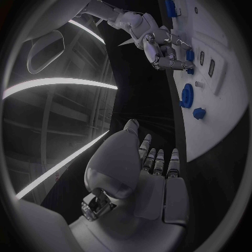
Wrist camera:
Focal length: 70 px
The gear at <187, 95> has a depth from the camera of 0.15 meters.
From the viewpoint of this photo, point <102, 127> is 2.53 meters away.
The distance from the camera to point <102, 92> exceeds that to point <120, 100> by 0.88 meters.
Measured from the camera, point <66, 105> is 1.63 meters away.
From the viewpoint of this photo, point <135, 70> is 1.33 meters away.
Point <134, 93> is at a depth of 1.45 meters.
